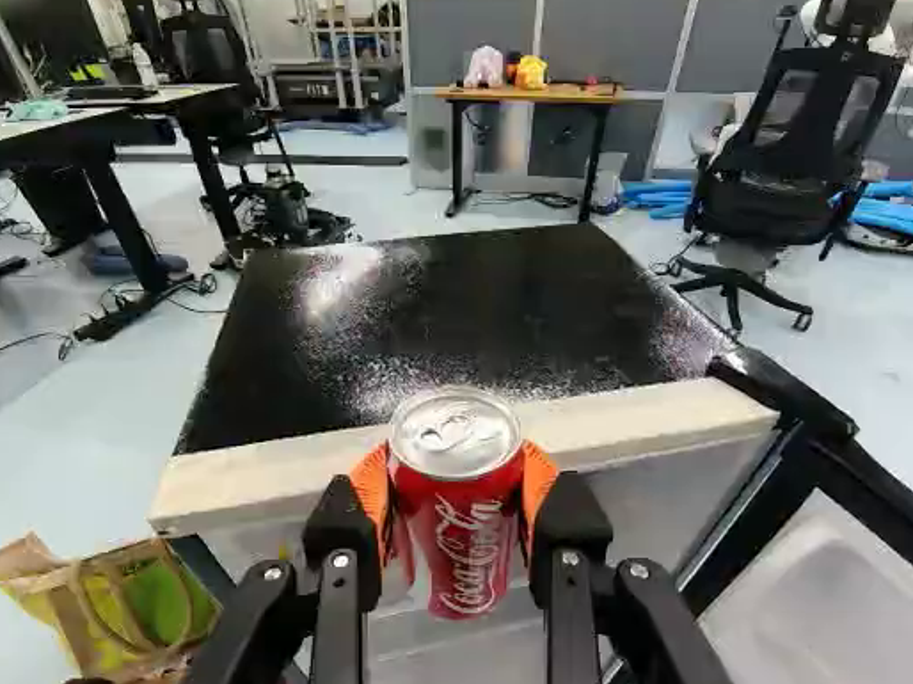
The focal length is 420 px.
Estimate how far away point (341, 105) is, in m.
4.812
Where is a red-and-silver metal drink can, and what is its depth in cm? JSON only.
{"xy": [457, 437], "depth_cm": 17.4}
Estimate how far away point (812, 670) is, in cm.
30.3
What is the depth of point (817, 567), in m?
0.284
